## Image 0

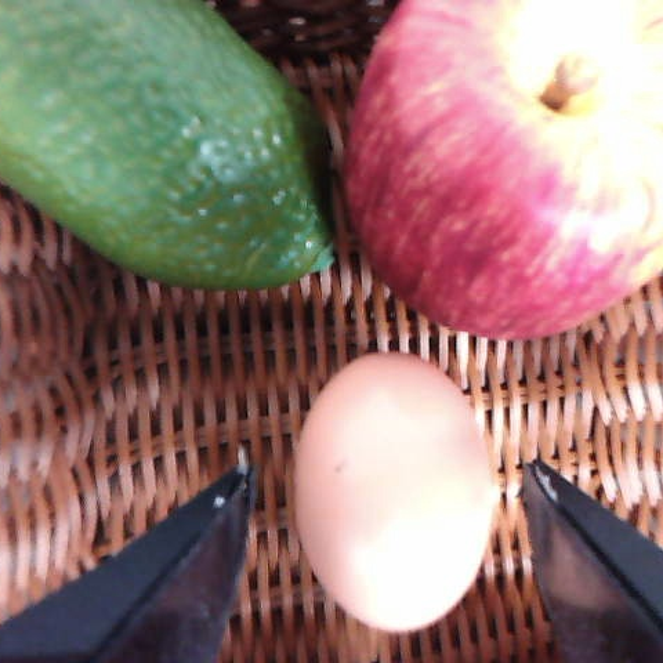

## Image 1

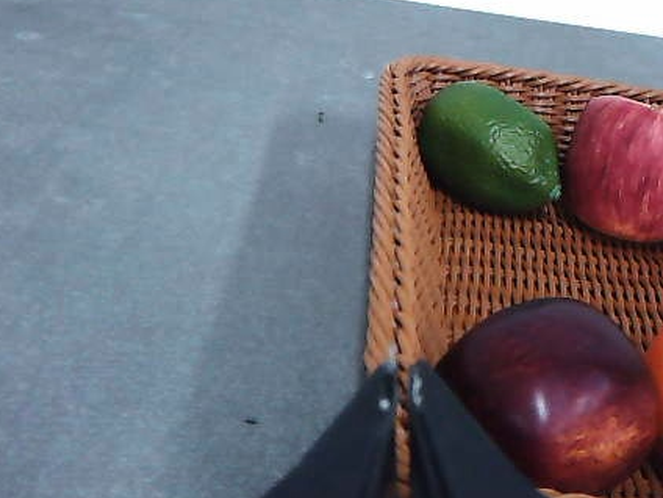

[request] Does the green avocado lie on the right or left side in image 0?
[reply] left
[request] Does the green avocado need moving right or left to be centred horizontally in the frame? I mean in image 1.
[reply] left
